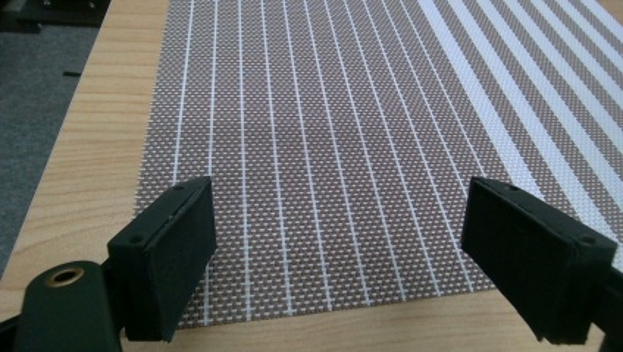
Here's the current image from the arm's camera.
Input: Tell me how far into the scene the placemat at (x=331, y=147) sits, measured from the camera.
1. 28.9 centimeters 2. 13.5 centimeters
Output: 2
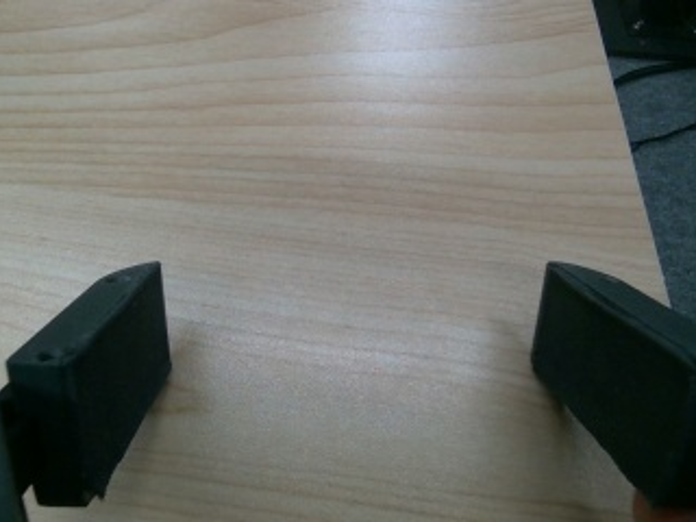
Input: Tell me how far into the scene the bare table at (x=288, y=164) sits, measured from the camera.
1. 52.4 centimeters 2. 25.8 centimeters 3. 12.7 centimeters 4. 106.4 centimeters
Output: 3
